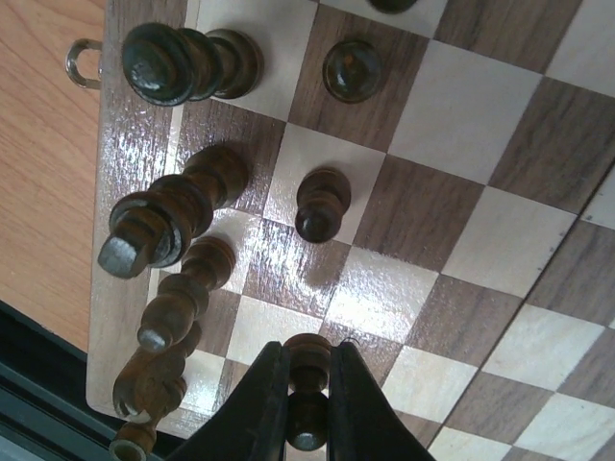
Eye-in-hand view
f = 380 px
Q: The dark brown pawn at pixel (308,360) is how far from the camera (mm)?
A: 97
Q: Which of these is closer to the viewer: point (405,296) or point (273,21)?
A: point (273,21)
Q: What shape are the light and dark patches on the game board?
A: They are square.
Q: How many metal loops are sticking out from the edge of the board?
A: There is one metal loop.
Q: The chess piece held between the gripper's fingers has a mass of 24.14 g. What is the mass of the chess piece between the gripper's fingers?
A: Its mass is 24.14 g.
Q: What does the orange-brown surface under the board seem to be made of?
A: It seems to be made of wood or a wood-look laminate.
